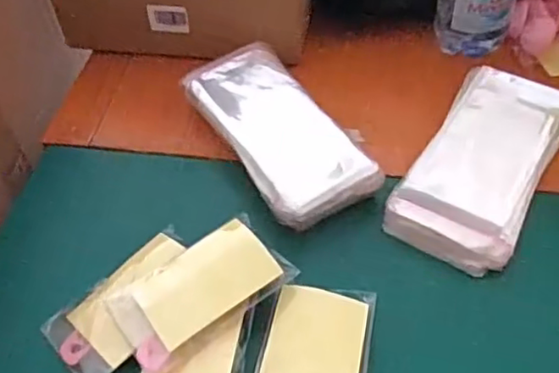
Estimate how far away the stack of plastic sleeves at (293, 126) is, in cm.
51.3
